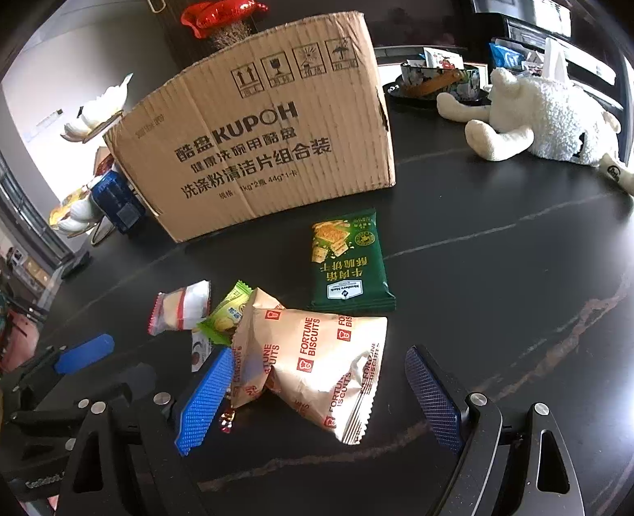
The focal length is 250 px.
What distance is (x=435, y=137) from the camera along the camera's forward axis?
0.855 ft

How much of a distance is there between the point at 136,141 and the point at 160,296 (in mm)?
141

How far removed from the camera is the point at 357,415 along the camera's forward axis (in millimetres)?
100

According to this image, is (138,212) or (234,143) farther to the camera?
(138,212)

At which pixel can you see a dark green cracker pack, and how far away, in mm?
[349,261], 158 mm

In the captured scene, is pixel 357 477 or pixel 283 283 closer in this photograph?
pixel 357 477

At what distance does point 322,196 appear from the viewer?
21.2cm

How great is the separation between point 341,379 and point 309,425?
0.118 feet

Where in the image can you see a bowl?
[470,84]

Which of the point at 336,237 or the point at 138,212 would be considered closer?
the point at 336,237

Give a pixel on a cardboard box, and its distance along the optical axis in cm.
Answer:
(259, 147), 17.4 cm

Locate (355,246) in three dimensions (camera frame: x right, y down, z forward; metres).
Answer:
(0.026, -0.008, 0.165)

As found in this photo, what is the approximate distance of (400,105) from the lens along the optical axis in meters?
0.361

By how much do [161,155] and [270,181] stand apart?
0.325 feet

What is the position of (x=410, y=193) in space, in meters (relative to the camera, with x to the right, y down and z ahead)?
(0.080, -0.057, 0.202)

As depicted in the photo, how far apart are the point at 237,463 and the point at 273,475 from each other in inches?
0.91

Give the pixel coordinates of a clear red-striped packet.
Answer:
(180, 307)

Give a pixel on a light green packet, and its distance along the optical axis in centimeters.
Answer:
[227,315], 15.6 centimeters

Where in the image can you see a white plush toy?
[544,114]

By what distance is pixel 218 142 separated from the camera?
0.167m

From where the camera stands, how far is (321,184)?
20.2 cm

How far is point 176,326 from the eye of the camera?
17.2cm

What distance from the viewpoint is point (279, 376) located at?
0.317 feet
